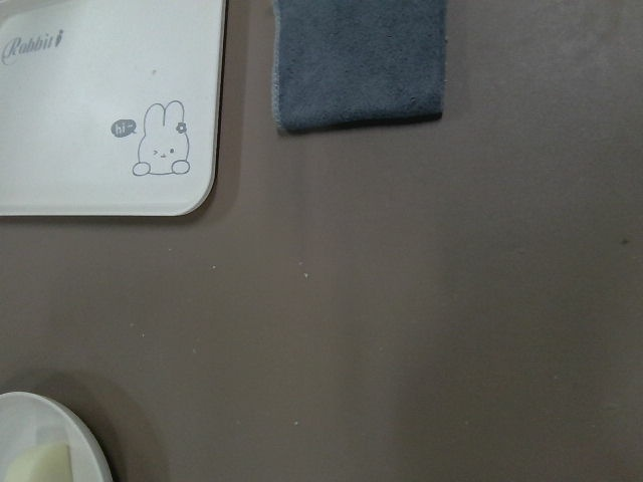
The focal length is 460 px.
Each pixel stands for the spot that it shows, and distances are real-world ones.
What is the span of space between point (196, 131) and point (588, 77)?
0.28 m

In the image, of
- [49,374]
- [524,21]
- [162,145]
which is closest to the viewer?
[524,21]

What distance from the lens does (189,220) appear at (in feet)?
1.25

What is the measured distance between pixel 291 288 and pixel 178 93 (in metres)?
0.20

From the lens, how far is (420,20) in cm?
31.2

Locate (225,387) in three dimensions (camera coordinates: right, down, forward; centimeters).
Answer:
(-7.5, 11.3, 35.6)

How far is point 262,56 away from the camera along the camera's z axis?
366mm

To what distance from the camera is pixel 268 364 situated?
0.34m

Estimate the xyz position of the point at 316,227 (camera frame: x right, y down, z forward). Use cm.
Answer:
(-0.4, -0.9, 33.8)

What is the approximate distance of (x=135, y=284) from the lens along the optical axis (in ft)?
1.30

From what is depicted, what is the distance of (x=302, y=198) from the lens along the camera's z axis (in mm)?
344

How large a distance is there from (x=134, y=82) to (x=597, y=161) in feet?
1.21

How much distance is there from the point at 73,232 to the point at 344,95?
0.28m

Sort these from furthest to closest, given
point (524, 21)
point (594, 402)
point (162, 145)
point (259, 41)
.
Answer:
point (162, 145), point (259, 41), point (524, 21), point (594, 402)

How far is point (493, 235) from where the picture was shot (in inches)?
11.52

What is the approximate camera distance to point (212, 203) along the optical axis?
373mm

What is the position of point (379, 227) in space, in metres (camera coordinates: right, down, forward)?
(0.039, -0.008, 0.321)

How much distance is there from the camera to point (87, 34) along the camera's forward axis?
1.438 feet

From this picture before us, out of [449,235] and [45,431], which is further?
[45,431]

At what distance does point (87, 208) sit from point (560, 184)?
382 millimetres

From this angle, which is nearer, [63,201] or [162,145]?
[162,145]

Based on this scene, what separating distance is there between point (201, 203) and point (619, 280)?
290 millimetres

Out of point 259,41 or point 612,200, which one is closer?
point 612,200
